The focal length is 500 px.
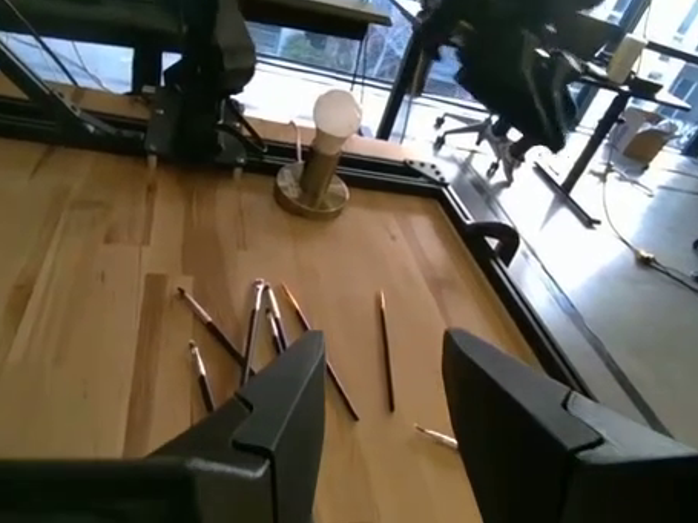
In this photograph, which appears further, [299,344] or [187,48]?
[187,48]

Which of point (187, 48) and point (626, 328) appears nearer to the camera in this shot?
point (187, 48)

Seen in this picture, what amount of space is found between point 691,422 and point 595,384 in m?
0.386

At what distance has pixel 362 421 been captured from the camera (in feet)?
1.356

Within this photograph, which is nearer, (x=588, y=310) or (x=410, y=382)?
(x=410, y=382)

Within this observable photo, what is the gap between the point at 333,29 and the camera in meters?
1.057

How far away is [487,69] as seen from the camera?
1.171 ft

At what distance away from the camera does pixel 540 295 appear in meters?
2.276

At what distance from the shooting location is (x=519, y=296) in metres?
0.601

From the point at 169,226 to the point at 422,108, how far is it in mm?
3218

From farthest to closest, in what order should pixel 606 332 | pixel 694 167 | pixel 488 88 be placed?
pixel 694 167 → pixel 606 332 → pixel 488 88

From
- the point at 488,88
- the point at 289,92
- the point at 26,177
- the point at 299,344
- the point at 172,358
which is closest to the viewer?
the point at 299,344

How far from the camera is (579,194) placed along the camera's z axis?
335.5 cm

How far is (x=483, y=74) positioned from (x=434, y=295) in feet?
0.921

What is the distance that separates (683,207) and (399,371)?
421.0 centimetres

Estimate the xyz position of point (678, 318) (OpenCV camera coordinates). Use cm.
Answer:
(164.8, 28.4, 247.2)

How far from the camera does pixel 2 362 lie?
0.361 metres

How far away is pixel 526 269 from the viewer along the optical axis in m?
2.429

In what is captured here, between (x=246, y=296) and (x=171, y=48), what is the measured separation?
2.055 ft

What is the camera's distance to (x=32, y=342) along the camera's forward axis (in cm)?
38.1

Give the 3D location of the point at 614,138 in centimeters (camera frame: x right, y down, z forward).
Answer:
(232.7, -107.5, 434.6)

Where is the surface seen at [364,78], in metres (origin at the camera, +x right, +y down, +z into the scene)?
(0.106, -1.238, 3.374)

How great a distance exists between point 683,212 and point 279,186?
4.031m
